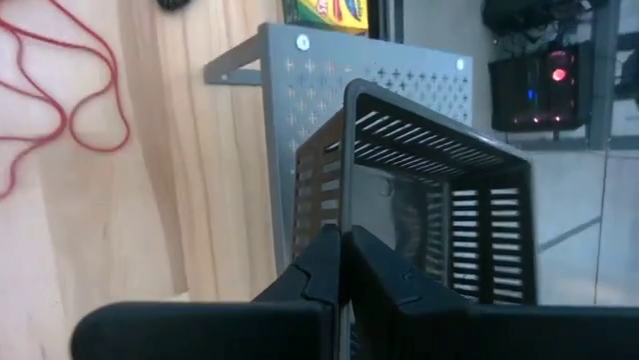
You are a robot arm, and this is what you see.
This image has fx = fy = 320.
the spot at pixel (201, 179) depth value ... 30.3 cm.
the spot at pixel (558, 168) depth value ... 277.0 cm.
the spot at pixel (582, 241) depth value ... 325.2 cm.
